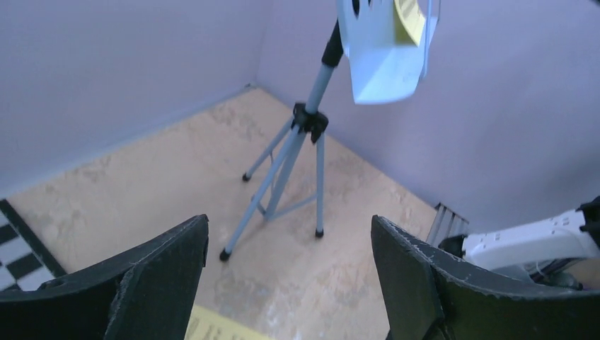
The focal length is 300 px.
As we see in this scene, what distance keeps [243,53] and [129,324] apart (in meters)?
0.95

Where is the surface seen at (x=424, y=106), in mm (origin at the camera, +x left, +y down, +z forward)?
(-319, -175, 806)

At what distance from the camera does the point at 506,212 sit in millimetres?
819

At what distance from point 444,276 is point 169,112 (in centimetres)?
84.9

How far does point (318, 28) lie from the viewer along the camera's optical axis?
2.837 ft

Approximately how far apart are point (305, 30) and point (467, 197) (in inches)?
26.50

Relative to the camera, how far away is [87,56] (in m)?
0.55

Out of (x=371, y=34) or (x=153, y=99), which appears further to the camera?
(x=153, y=99)

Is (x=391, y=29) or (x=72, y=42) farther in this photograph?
(x=72, y=42)

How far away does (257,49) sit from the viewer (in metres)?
0.98

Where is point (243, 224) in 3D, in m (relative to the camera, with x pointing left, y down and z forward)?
(0.112, 0.094, 0.552)

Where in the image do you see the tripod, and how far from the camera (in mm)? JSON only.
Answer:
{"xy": [297, 142], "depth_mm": 484}

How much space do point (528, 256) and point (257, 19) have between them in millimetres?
882

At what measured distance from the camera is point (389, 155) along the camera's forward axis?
0.93 meters

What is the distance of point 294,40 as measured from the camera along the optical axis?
3.034 ft

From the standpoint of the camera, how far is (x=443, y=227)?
0.86m

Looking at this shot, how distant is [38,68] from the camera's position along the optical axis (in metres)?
0.50

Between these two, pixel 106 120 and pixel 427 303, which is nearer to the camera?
pixel 427 303
